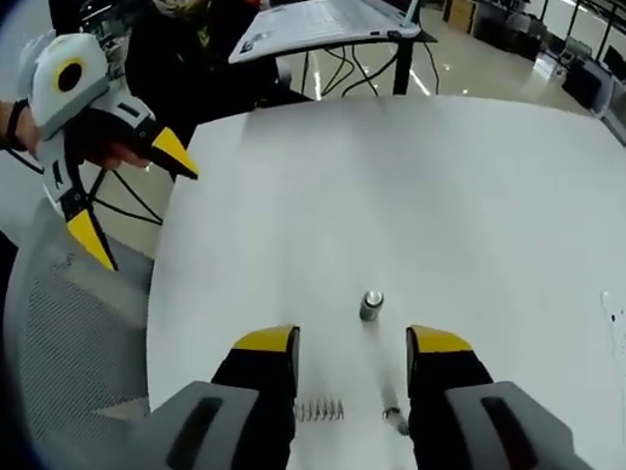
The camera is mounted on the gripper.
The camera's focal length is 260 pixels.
the spot at pixel [220, 130] observed depth: 41 centimeters
front-most of the spot at pixel [507, 160], the spot at pixel [486, 236]: the spot at pixel [486, 236]
the spot at pixel [507, 160]–the spot at pixel [486, 236] distance: 17 centimeters
lens-to-spot at pixel [356, 9] distance: 32 centimeters
the spot at pixel [197, 285]/the spot at pixel [499, 66] farther from lens: the spot at pixel [499, 66]
depth reading for the spot at pixel [150, 143]: 16 centimeters
